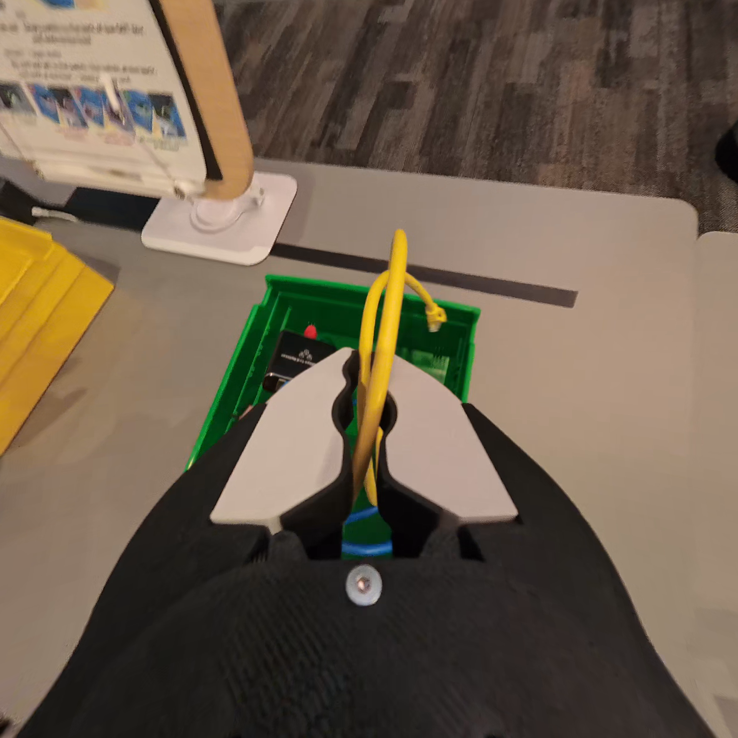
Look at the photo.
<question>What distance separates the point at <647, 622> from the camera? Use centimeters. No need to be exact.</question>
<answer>27 cm</answer>
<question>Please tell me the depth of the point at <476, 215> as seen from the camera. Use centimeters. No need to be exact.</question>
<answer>42 cm</answer>
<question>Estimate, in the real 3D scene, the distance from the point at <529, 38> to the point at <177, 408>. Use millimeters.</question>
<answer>2340 mm</answer>
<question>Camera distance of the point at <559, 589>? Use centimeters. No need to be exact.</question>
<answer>5 cm</answer>
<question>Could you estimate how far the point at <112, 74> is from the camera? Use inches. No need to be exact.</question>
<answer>10 in</answer>
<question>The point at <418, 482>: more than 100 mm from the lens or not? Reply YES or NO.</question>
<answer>NO</answer>
